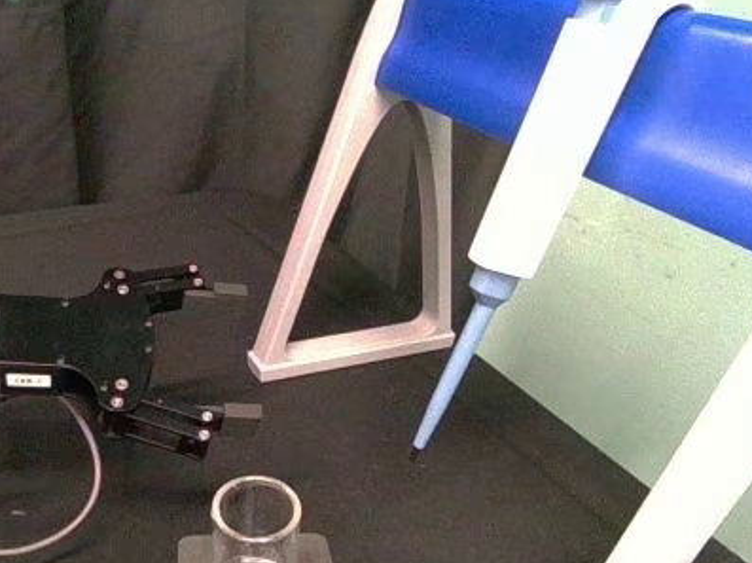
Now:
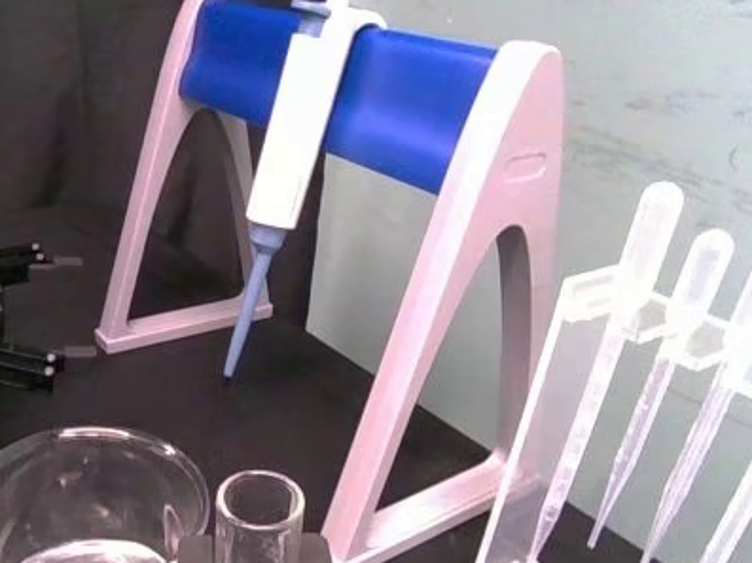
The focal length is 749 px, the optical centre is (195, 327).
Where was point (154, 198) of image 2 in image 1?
[334, 203]
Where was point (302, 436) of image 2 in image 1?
[496, 515]
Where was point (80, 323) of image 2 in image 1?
[232, 345]
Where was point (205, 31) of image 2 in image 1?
[418, 6]
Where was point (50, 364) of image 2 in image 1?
[205, 425]
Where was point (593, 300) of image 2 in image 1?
out of view
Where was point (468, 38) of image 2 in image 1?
[731, 12]
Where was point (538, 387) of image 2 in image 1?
out of view
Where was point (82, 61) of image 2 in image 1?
[247, 32]
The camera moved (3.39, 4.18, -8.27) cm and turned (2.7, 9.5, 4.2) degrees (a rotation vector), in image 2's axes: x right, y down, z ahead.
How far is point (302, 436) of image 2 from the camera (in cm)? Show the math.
Same point in image 1: (496, 515)
Lens distortion: small
With the camera's turn undone = (496, 515) rotated by (-2.7, -9.5, -4.2) degrees = (376, 525)
Disparity in y = 525 − 436 = 89 px
Pixels from centre = 525 − 327 = 198 px
Depth = (focal length × move down − pixels from centre × move ahead) ÷ disparity = (749 × 4.18 − 198 × (-8.27)) ÷ 89 = (3130.82 − (-1637.46)) ÷ 89 = 4768.28 ÷ 89 = 53.6 cm
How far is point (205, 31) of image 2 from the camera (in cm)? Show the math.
Same point in image 1: (418, 6)
Lens distortion: small
With the camera's turn undone = (418, 6) rotated by (-2.7, -9.5, -4.2) degrees = (264, 46)
Disparity in x = 264 − 205 = 59 px
Pixels from centre = 264 − 195 = 69 px
Depth = (focal length × move right − pixels from centre × move ahead) ÷ disparity = (749 × 3.39 − 69 × (-8.27)) ÷ 59 = (2539.11 − (-570.63)) ÷ 59 = 3109.74 ÷ 59 = 52.7 cm
